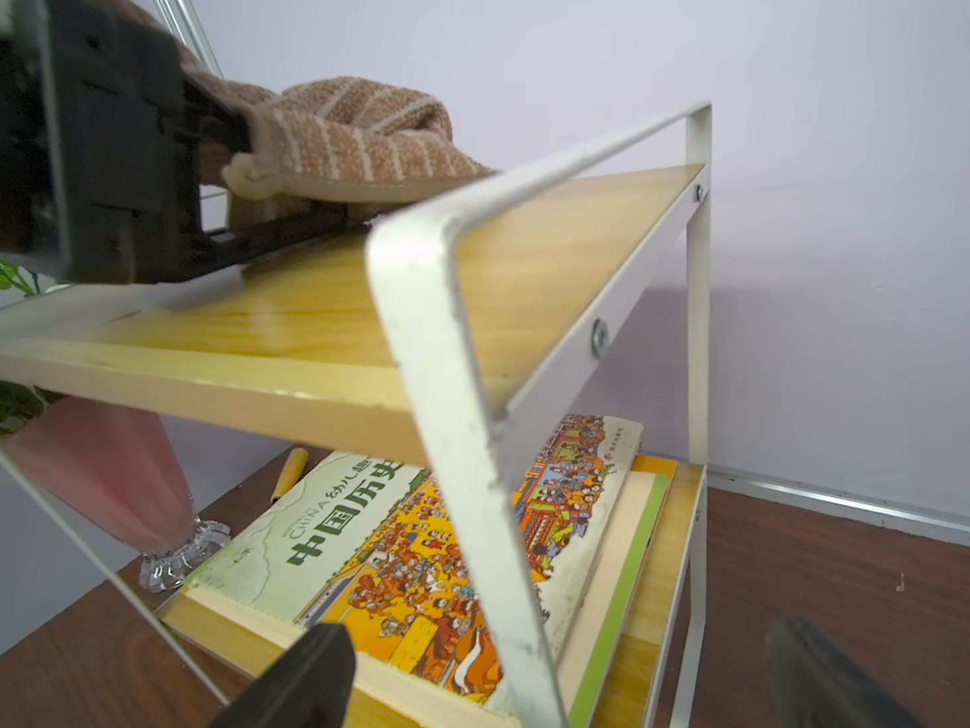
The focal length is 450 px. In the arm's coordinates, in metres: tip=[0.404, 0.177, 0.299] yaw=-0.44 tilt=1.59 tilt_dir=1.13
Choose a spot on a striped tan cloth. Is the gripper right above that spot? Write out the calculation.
Striped tan cloth: pixel (350, 140)
Where the gripper would land: (535, 627)
Offset right in the picture ≈ -0.061 m
Offset up in the picture ≈ 0.138 m
Picture right, in the arm's axes = (cos(yaw), sin(yaw)) = (cos(-0.44), sin(-0.44)) = (0.905, -0.426)
Picture up, in the arm's axes = (-sin(yaw), cos(yaw)) = (0.426, 0.905)
Move = offset right × picture right + offset up × picture up = -0.061 × (0.905, -0.426) + 0.138 × (0.426, 0.905) = (0.004, 0.151) m
Goal = tip + move = (0.404, 0.177) + (0.004, 0.151) = (0.408, 0.328) m
Length of the move = √(0.004² + 0.151²) = 0.151 m
Lined up (within 0.02 m)? 0.151 ≥ 0.02, so no
